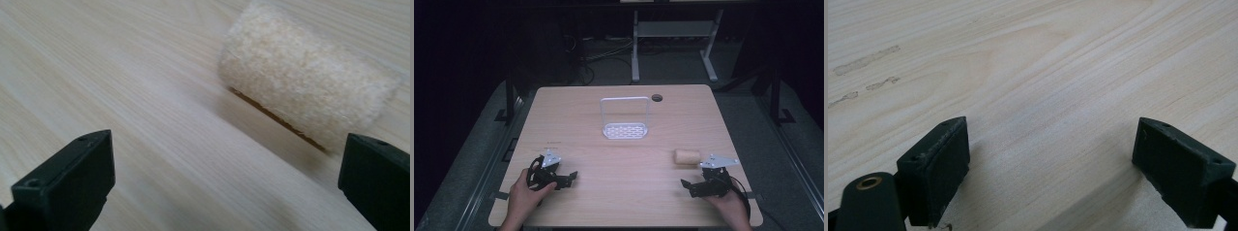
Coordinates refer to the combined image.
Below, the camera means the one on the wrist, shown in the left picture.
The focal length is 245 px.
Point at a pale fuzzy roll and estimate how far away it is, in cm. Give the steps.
Location: (305, 94)
Endpoints: (225, 37), (374, 119)
Apparent size = sqrt((374 - 225)**2 + (119 - 37)**2) = 170 px
Real size ~ 7.7 cm
Distance from the camera = focal length * real size / apparent size = 245 * 7.7 / 170 = 11.1 cm
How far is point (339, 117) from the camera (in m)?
0.11
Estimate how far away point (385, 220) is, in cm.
7.1
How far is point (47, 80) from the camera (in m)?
0.16
